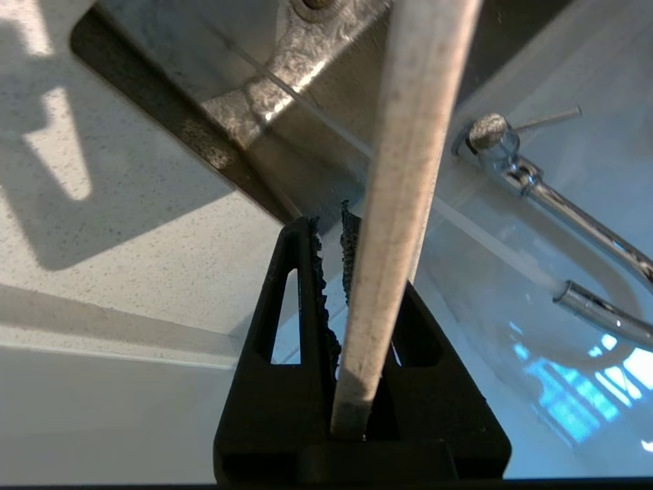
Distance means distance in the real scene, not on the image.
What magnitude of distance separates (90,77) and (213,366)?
35.5cm

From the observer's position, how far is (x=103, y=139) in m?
0.28

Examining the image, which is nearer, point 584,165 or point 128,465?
point 128,465

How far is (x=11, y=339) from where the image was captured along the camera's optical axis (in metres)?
0.28

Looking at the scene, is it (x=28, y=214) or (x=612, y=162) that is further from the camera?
(x=612, y=162)

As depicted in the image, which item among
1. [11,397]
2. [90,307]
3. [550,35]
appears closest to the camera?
[11,397]

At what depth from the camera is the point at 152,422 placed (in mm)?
348

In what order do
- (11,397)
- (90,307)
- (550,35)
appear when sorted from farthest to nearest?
(550,35) > (90,307) > (11,397)

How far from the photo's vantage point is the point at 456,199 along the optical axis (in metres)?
0.68

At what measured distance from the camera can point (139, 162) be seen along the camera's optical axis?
0.32 meters

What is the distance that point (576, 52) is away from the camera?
720 millimetres

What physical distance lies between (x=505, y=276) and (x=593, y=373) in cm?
16.1

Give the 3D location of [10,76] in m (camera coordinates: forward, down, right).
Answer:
(0.224, -0.092, -0.172)

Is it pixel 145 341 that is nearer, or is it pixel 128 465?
pixel 128 465

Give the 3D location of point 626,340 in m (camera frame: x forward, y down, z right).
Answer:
(0.410, 0.085, 0.264)

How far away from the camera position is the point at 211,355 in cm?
49.9

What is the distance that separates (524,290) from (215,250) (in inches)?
17.22

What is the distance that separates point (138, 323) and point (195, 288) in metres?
0.07

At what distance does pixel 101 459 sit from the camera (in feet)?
0.91

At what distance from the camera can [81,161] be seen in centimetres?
28.5

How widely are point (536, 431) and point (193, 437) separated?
1.476 ft

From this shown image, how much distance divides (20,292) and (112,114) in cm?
15.7

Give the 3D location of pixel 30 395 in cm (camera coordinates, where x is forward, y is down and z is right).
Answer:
(27.0, 9.8, -19.4)
